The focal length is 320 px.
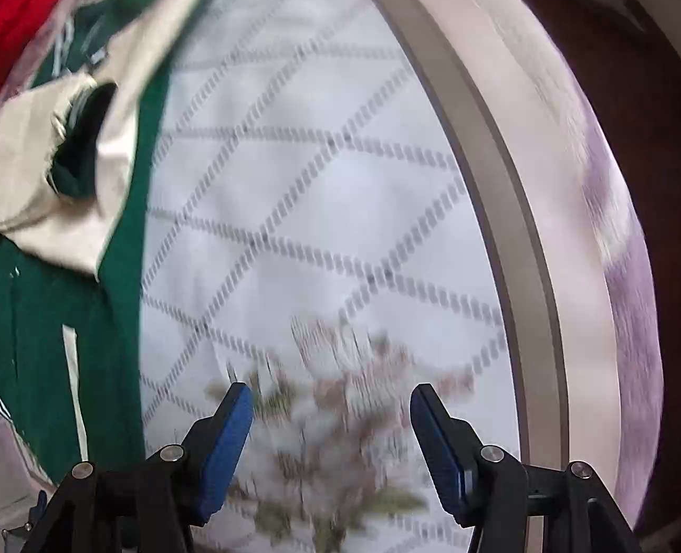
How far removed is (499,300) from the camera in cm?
15.5

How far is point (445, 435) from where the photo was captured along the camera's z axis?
0.266ft

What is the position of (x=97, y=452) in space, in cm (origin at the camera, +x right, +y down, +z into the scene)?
(-25.1, 17.3, 22.4)

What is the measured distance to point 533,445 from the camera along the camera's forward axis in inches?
5.65

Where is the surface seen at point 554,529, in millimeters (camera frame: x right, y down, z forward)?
(54, 60, 48)

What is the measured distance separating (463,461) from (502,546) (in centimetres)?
3.0

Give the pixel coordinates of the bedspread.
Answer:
(307, 187)

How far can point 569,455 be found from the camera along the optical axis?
135mm

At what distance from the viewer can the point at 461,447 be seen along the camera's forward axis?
75 mm

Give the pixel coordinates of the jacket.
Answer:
[44,344]

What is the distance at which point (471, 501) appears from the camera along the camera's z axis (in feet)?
0.199

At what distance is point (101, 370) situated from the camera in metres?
0.221

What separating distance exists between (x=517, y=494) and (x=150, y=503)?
3.32 inches

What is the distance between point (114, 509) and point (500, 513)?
0.096 m

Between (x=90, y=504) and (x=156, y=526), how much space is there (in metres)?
0.022

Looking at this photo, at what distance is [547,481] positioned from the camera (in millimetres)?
61

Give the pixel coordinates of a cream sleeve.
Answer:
(71, 187)
